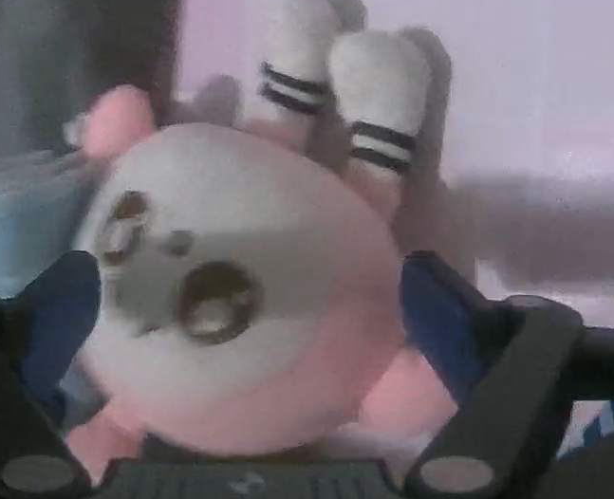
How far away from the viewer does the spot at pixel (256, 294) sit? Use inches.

5.4 inches

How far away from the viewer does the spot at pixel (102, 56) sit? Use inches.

8.2 inches

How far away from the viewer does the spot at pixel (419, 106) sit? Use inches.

7.0 inches

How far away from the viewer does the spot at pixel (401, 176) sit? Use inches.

7.6 inches

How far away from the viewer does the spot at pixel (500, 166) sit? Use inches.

7.0 inches

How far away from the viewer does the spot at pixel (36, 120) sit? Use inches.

8.2 inches

